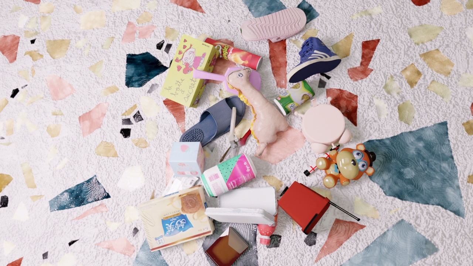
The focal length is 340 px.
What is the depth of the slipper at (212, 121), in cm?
112.3
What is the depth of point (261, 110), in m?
1.052
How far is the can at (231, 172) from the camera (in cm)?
106.4
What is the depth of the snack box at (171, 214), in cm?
106.8
